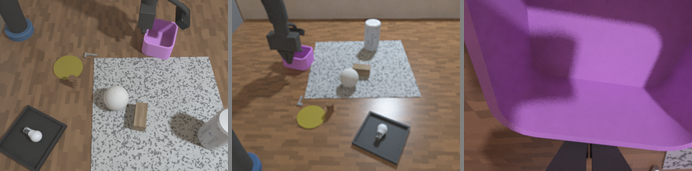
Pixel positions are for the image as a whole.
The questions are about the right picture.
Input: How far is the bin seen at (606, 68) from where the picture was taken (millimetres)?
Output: Estimated at 119 millimetres.
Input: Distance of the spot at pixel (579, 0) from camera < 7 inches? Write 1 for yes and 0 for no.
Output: 1
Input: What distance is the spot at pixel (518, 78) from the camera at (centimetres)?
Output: Close to 9.8 centimetres.
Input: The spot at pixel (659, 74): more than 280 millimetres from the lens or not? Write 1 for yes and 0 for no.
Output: 0
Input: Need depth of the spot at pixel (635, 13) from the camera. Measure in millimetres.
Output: About 93 millimetres from the camera.
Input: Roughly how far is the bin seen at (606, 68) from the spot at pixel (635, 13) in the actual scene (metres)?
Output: roughly 0.040 metres
